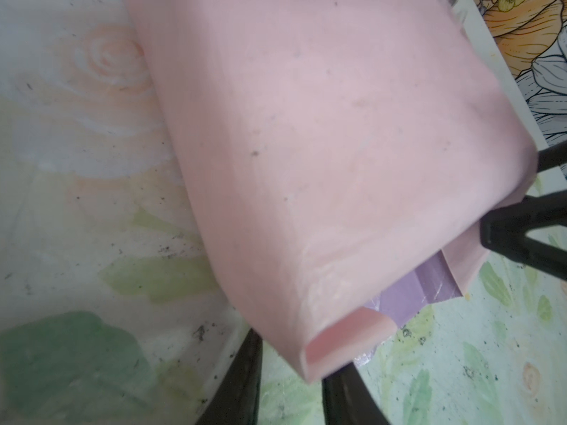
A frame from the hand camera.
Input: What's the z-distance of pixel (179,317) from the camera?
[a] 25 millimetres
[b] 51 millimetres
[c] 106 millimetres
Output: c
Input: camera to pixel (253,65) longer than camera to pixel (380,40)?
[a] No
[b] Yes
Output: a
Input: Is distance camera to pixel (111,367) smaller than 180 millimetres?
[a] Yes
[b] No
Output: a
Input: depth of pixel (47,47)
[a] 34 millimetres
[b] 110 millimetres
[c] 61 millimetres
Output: b
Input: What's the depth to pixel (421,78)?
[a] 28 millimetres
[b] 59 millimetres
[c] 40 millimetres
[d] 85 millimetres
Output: d
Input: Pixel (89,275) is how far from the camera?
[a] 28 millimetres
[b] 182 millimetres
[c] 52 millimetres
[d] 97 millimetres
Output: d
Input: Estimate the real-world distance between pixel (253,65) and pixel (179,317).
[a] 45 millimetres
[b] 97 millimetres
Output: b
